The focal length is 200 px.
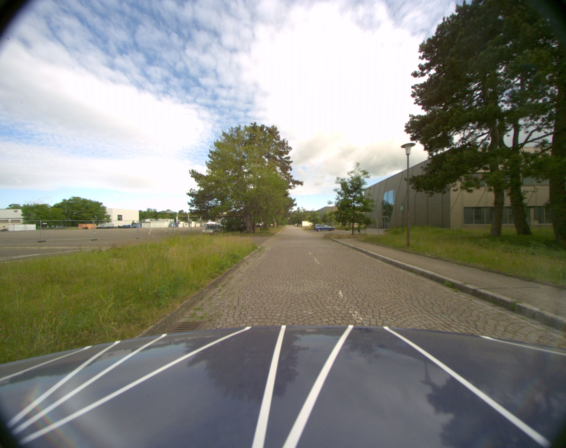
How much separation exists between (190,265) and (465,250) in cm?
1152

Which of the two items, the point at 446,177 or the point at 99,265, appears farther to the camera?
the point at 446,177

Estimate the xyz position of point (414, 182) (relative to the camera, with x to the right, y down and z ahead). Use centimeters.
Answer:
(971, -322, 1478)

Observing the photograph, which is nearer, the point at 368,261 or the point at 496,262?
the point at 496,262

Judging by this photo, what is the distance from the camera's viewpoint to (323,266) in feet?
24.7

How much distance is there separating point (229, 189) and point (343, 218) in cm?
1432

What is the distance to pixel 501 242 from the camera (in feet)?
37.9

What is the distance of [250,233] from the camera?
87.4 ft

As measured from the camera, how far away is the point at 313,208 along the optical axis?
53.9 meters

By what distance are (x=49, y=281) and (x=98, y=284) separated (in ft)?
3.23

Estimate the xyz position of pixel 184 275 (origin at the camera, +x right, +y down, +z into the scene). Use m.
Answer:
(-2.41, 1.18, 4.82)

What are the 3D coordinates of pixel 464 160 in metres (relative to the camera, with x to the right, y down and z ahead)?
(9.46, -3.42, 10.44)

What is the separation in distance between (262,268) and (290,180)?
104 ft

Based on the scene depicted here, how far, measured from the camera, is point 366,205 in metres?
20.1

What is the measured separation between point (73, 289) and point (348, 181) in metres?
21.7

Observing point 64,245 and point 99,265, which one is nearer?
point 99,265

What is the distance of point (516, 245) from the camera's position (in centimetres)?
1087

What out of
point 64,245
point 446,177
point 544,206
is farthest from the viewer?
point 64,245

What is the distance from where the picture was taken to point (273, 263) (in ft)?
28.0

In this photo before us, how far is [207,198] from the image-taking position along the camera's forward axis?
101ft

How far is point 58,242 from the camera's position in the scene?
18.5m

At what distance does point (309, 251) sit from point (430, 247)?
5.91 meters

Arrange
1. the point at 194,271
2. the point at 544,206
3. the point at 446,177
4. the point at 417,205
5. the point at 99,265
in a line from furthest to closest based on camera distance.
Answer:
the point at 417,205 → the point at 446,177 → the point at 544,206 → the point at 99,265 → the point at 194,271
